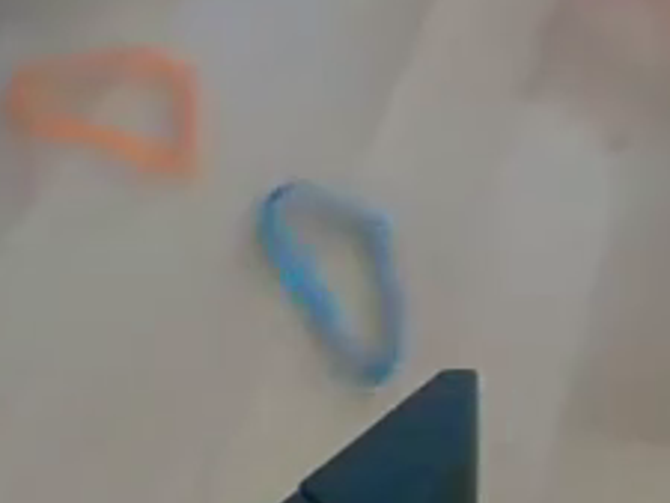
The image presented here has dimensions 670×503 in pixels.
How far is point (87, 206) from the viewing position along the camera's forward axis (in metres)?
0.333

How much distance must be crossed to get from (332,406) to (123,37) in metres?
0.164

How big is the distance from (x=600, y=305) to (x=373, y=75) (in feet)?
0.411

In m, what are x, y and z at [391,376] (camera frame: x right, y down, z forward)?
(0.019, 0.040, 0.311)

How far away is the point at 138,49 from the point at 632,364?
21.3 cm

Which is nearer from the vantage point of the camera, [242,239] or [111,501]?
[111,501]

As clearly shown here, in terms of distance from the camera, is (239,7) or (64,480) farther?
(239,7)

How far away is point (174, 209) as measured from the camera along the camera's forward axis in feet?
1.100

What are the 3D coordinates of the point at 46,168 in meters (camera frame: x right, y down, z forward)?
(-0.094, -0.028, 0.340)

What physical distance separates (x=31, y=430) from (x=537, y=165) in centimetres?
19.6

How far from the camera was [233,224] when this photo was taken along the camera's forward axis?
1.098 feet

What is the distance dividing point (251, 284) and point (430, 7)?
0.152m

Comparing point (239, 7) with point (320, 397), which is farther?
point (239, 7)

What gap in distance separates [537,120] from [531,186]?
0.109 feet

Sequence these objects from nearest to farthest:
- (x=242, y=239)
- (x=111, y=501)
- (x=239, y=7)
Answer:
(x=111, y=501), (x=242, y=239), (x=239, y=7)

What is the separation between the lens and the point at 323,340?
0.315 meters

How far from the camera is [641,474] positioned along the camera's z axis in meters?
0.300

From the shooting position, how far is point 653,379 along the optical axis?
319 millimetres

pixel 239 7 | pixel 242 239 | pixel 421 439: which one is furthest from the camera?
pixel 239 7

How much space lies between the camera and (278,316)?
31.8 cm

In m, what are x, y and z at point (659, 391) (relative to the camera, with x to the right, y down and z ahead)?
(0.111, 0.048, 0.317)

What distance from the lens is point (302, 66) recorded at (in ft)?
1.233

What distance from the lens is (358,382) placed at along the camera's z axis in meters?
0.309
